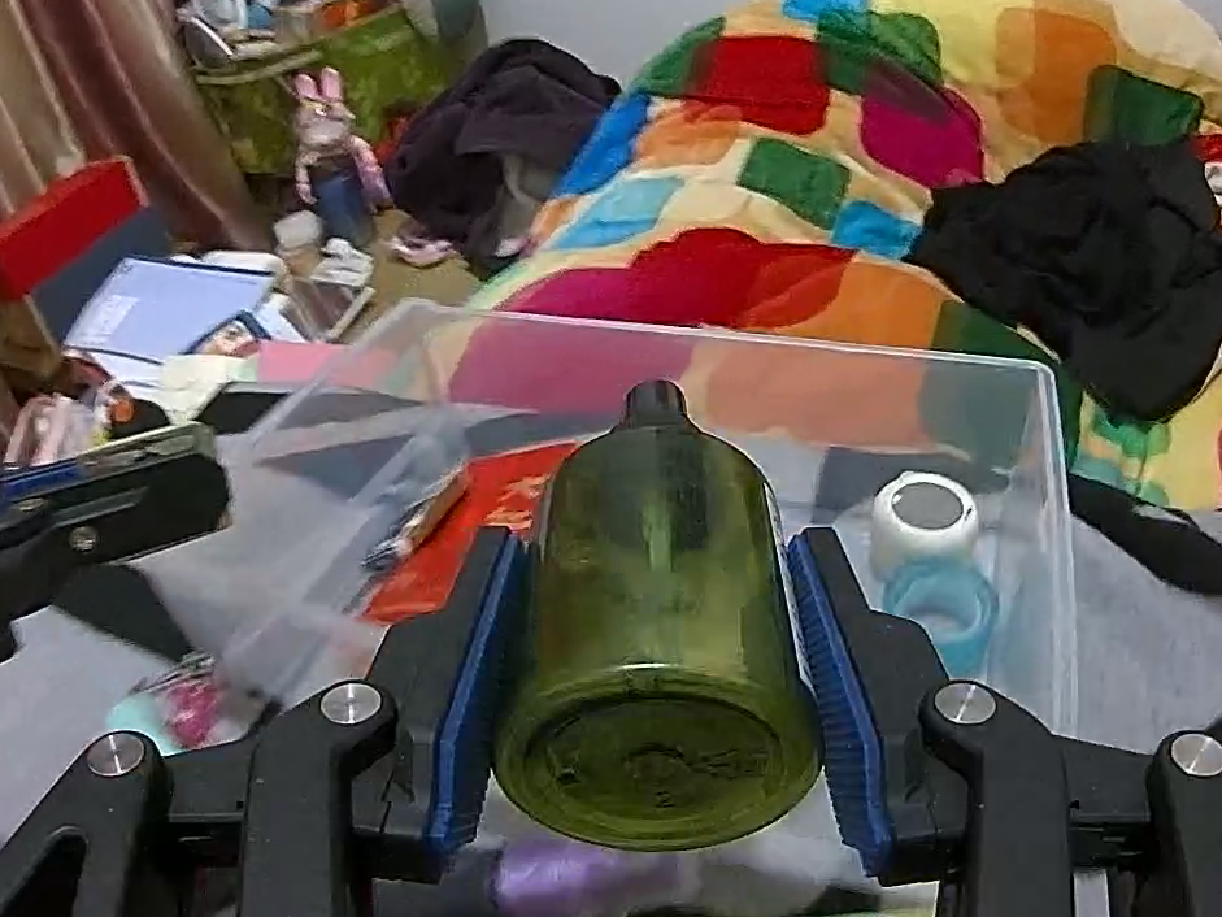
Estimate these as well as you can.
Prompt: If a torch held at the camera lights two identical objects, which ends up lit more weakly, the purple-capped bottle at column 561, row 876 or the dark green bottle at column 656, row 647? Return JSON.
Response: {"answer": "the purple-capped bottle"}

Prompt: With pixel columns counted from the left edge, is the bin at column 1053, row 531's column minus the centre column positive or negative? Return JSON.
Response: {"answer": "positive"}

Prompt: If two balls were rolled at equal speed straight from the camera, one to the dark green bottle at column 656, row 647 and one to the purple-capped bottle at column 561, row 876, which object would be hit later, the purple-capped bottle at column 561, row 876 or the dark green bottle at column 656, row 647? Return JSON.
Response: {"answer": "the purple-capped bottle"}

